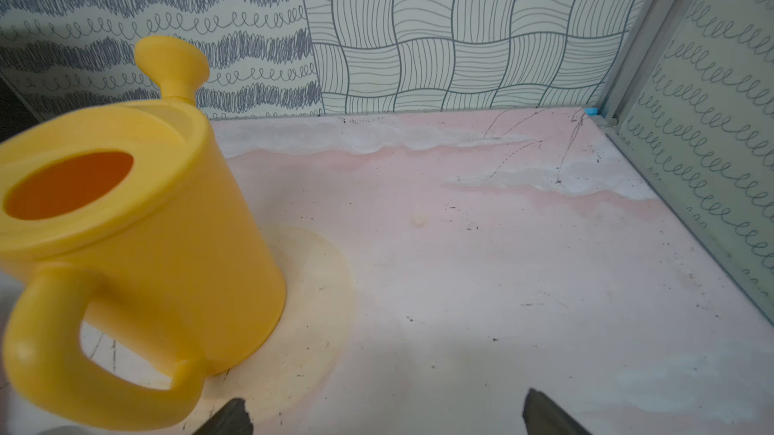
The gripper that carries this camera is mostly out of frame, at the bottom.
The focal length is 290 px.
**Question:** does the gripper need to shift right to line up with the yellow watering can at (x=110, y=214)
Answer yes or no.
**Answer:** No.

